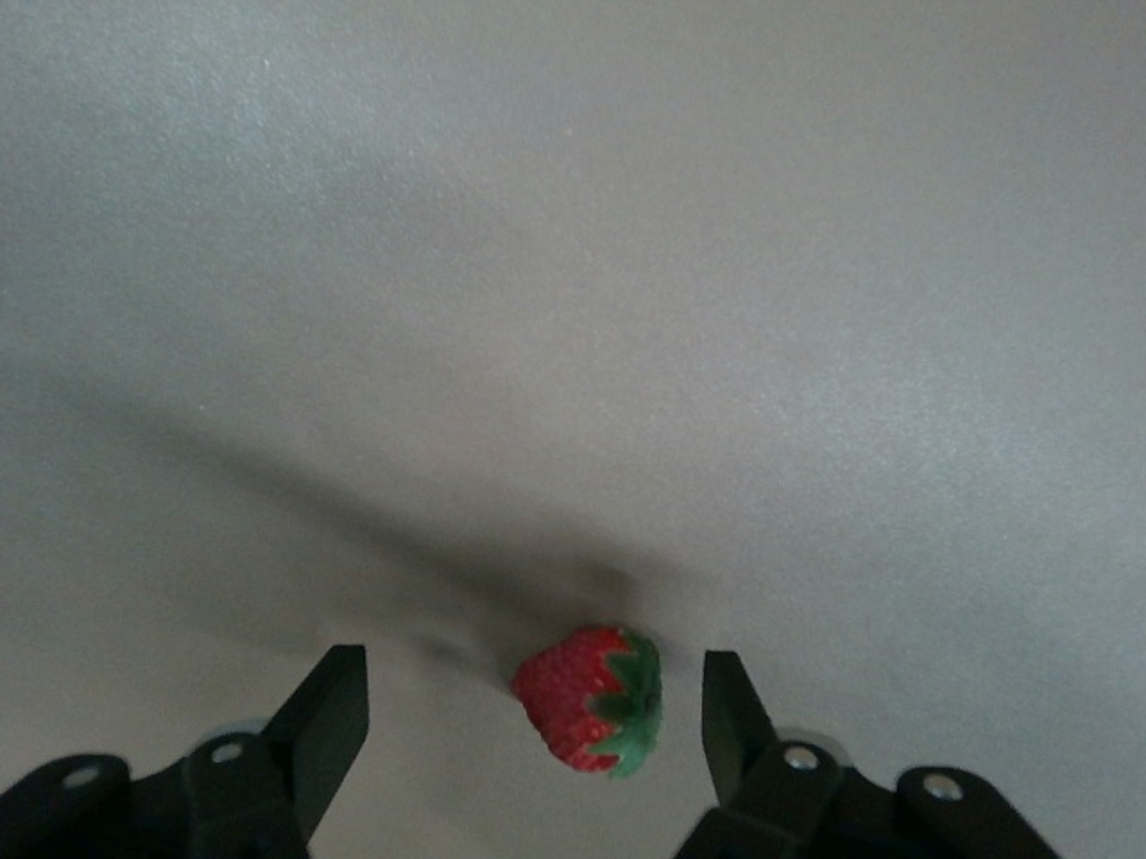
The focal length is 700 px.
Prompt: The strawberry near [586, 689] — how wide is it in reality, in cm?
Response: 3.2 centimetres

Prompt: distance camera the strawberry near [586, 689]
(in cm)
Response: 15.3 centimetres

